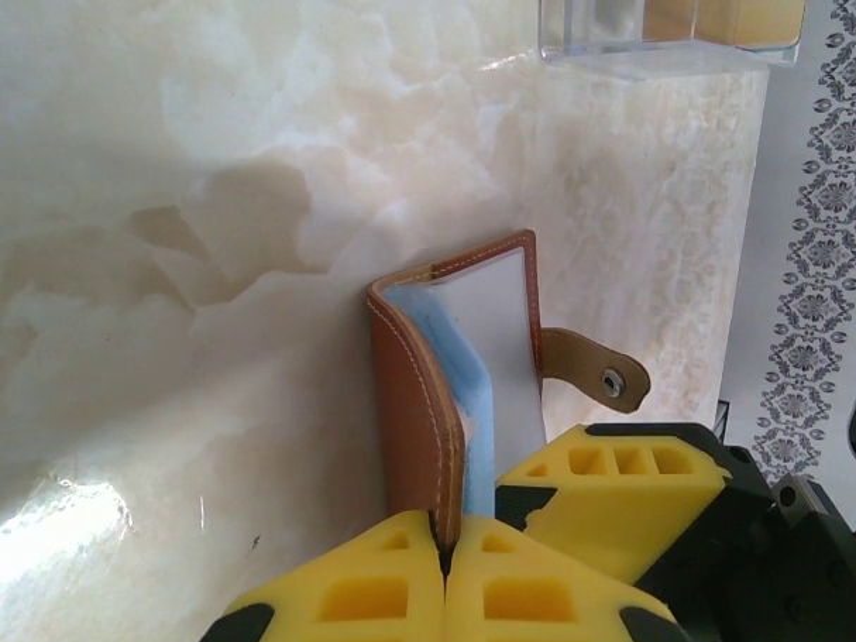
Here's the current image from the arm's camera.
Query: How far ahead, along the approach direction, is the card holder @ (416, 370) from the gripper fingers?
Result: 2.3cm
